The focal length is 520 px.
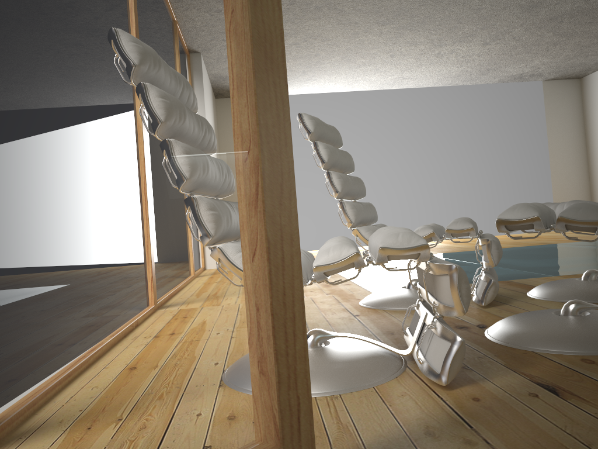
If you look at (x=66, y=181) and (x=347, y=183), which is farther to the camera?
(x=347, y=183)

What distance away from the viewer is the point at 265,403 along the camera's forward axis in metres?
0.79

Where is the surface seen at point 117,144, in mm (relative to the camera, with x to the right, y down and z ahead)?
(-221, -79, 629)

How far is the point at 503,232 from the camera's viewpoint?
1.60m

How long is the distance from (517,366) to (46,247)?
126 cm

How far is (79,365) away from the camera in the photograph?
1.88 ft

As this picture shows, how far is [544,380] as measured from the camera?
1.26m

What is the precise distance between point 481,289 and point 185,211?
187 centimetres

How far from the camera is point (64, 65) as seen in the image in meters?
0.59

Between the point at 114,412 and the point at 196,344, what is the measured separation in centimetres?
13

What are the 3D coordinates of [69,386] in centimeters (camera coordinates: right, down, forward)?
(-25, 19, 56)

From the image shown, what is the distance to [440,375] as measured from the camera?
1.25 metres

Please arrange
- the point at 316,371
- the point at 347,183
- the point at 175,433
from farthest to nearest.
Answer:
the point at 347,183, the point at 316,371, the point at 175,433

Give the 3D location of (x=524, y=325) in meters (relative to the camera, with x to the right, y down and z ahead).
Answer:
(0.72, 0.37, 1.66)

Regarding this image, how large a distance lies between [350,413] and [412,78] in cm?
711

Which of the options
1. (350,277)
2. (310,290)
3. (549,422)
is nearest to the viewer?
(549,422)

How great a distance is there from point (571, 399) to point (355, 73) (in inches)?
255

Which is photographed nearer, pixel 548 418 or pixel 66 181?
pixel 66 181

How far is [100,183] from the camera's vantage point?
0.61m

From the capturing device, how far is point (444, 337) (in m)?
1.27

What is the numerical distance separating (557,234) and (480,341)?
6358 mm

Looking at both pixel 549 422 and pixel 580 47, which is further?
pixel 580 47

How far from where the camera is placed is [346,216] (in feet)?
8.00
